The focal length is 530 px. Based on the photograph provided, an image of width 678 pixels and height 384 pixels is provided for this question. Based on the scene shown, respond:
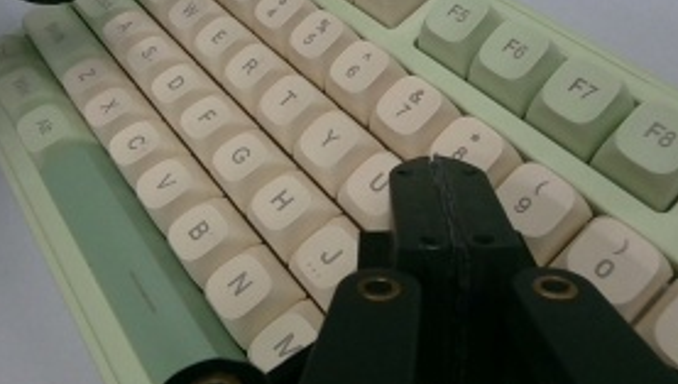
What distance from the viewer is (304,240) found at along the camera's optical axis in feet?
0.404

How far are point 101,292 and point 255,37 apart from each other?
0.267ft

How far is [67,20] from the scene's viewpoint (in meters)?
0.191

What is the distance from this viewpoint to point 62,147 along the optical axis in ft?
0.528

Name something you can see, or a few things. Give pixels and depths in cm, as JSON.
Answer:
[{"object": "keyboard", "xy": [272, 103], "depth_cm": 14.5}]

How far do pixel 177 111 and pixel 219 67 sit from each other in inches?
0.71

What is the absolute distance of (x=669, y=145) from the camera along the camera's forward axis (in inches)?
3.97

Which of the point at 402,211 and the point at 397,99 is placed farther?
the point at 397,99

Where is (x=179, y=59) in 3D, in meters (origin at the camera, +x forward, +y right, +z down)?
(0.167, -0.048, -0.041)

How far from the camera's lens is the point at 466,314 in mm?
72

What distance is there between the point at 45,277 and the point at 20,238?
0.021 meters

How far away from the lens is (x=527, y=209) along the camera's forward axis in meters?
0.107

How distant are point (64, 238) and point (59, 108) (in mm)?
46

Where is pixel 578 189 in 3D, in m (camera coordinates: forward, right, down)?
(0.111, 0.052, 0.000)

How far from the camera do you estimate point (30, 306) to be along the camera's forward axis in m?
0.171

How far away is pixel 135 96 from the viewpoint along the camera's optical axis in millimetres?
165

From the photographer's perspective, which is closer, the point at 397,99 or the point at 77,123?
the point at 397,99

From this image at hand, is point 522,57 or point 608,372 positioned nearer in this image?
point 608,372
